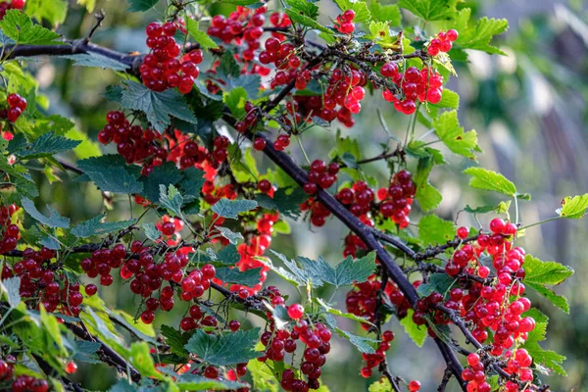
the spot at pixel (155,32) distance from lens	589 mm
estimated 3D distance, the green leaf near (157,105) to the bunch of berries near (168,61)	29 mm
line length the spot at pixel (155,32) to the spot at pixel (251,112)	77 mm
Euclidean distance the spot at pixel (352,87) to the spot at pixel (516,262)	138 mm
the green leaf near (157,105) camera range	590 mm
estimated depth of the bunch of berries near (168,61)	595 mm
